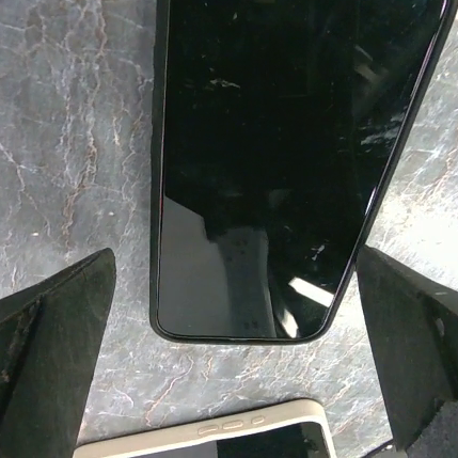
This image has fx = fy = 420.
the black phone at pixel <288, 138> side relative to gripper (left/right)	Right
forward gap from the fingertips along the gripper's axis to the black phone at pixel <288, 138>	1.3 centimeters
